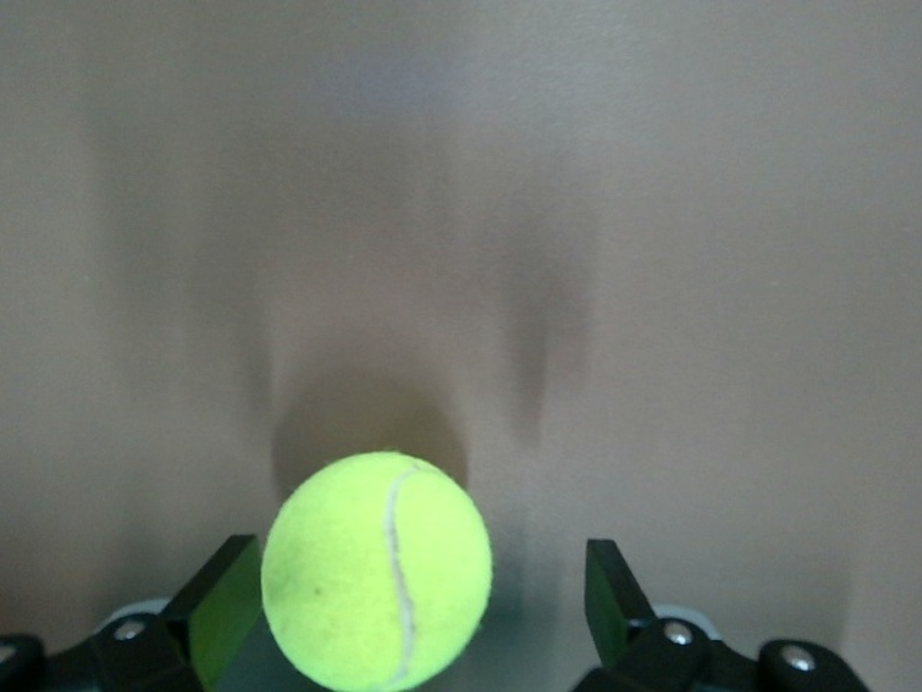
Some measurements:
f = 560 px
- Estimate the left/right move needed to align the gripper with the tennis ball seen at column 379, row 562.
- Maybe 0.010 m left.
